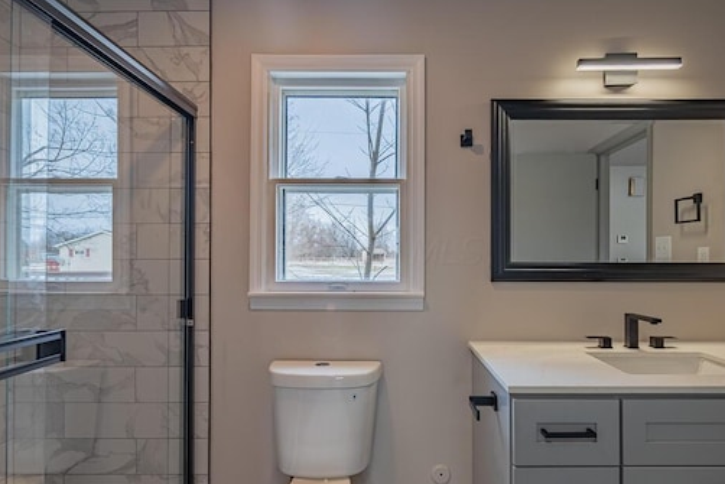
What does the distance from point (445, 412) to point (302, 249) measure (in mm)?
904

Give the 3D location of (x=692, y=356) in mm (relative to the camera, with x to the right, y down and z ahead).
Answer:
(1246, 431, 1857)

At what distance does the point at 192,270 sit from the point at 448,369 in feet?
3.70

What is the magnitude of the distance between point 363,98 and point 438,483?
1638 millimetres

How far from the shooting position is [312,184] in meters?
2.16

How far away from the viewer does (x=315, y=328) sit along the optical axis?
212cm

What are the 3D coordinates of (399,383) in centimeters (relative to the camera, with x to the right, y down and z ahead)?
(15, 59, 210)

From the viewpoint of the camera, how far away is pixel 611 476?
134 cm

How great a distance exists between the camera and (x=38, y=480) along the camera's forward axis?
183 centimetres

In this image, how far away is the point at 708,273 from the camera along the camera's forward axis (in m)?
2.01

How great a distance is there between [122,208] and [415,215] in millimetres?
1149

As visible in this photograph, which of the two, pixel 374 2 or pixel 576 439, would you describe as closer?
pixel 576 439

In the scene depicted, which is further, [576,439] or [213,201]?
[213,201]

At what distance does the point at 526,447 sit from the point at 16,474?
1682 millimetres

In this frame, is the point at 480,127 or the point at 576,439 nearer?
the point at 576,439

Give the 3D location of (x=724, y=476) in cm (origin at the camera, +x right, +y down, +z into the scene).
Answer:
(98, 64, 133)

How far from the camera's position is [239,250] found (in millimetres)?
2148

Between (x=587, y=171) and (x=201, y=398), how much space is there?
183 cm

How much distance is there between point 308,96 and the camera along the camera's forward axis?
7.27 feet

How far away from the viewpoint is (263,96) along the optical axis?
7.04ft

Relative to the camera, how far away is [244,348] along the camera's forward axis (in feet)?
7.00
